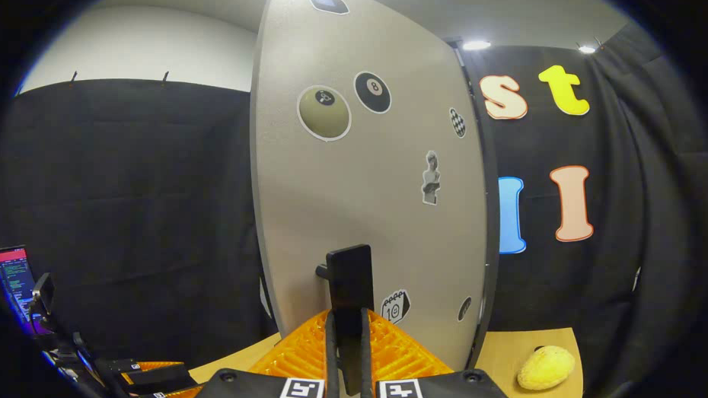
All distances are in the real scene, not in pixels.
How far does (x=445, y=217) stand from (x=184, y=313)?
3.181 feet

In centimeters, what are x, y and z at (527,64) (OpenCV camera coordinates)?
(75.9, -68.8, 70.0)

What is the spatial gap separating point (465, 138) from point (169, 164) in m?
0.92

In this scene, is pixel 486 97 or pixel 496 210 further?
pixel 486 97

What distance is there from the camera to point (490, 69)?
0.78 meters

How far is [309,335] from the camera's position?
106 mm

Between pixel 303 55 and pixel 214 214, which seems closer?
pixel 303 55

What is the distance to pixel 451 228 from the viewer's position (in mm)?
276

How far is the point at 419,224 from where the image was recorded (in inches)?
8.94

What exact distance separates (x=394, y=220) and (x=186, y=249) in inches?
33.49

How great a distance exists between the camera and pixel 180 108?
722 millimetres

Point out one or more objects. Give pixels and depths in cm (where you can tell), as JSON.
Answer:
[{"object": "black door handle", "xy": [349, 278], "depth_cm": 13.4}, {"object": "lit screen", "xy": [14, 274]}]

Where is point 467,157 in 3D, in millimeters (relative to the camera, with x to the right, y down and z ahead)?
(162, -70, 319)

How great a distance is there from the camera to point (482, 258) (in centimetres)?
35.8

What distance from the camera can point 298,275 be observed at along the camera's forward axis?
13.9cm

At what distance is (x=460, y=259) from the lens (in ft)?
0.97

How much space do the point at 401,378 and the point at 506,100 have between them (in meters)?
1.04

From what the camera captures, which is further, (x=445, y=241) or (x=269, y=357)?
(x=445, y=241)
